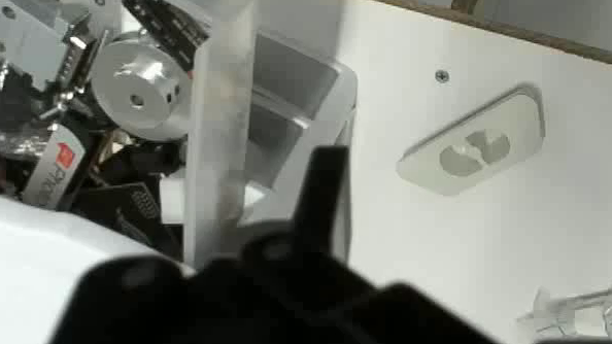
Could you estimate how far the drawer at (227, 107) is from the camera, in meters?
0.270 meters
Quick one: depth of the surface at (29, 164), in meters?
0.350 meters
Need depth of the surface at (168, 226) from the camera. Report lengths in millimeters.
327 millimeters
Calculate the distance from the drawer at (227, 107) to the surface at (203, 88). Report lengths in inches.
1.0 inches
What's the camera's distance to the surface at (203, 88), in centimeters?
24.5 centimeters
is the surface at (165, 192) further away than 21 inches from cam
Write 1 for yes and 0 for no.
0
